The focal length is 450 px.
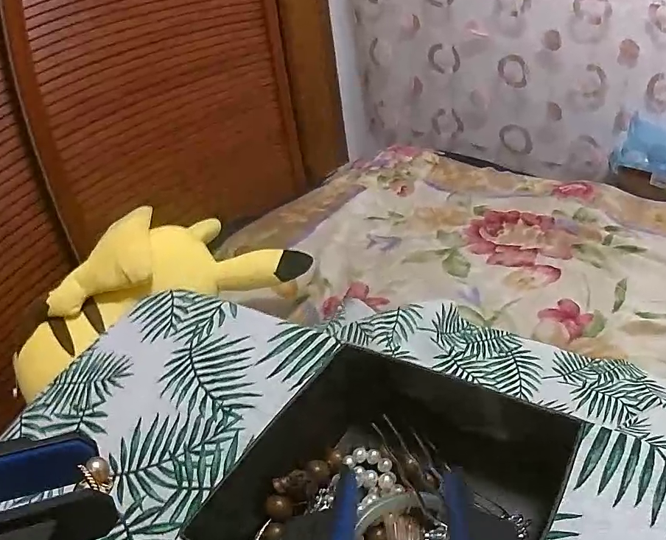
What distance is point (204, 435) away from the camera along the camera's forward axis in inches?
10.80

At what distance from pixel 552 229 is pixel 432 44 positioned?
4.188 feet

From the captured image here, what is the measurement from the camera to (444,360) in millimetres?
627

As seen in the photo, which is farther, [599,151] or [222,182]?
[599,151]

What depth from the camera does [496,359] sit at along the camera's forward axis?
0.629 metres

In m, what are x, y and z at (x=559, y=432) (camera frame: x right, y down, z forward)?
(0.096, 0.067, 0.167)

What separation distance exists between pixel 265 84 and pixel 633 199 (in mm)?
1049

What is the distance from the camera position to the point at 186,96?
39.90 inches

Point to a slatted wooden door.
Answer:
(34, 93)

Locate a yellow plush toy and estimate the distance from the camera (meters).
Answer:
[138, 279], 0.646 meters

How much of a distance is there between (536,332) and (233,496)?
634 millimetres

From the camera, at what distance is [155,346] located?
1.216ft

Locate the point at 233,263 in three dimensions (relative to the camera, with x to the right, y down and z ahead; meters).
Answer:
(-0.165, -0.014, 0.749)

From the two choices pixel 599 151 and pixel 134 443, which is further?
pixel 599 151

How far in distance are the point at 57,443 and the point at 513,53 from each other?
2003mm

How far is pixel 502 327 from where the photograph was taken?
2.348 ft

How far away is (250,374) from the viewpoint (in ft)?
1.030

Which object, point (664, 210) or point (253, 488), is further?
point (664, 210)

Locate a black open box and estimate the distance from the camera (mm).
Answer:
[477,404], 191 mm

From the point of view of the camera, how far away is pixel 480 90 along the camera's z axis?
1.832 meters
